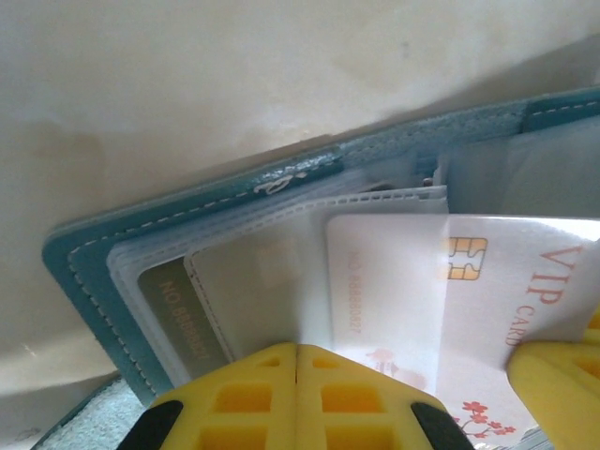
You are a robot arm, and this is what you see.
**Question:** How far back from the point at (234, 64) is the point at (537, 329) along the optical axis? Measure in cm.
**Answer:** Roughly 2.1 cm farther from the camera.

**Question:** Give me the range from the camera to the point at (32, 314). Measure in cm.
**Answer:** Maybe 7.1 cm.

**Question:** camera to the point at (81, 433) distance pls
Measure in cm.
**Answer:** Estimated at 8.6 cm.

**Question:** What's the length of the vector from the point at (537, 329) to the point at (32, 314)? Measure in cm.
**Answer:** ~10.6 cm

